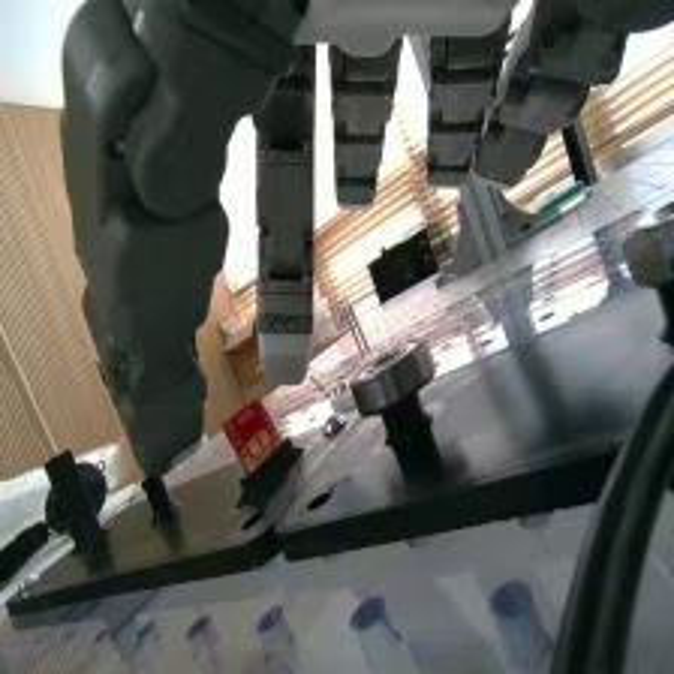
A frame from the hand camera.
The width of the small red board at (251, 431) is 1.5 cm.
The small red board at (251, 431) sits 15.0 cm from the camera.
